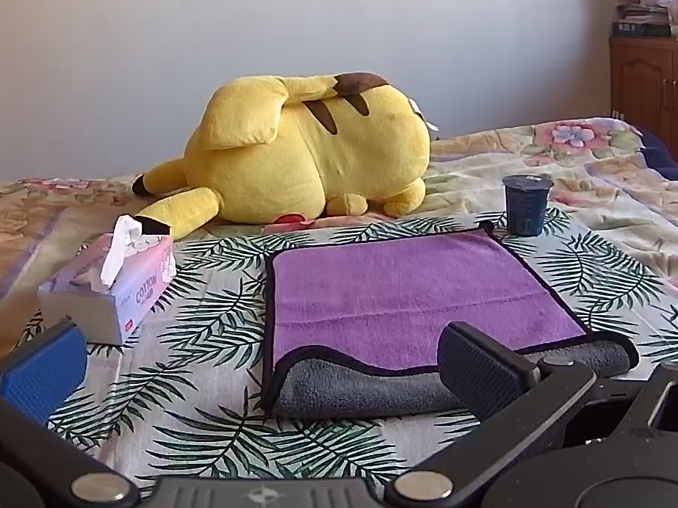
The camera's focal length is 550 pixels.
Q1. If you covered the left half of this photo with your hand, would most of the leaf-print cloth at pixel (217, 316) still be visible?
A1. No

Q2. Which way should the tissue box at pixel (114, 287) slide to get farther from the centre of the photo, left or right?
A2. Left

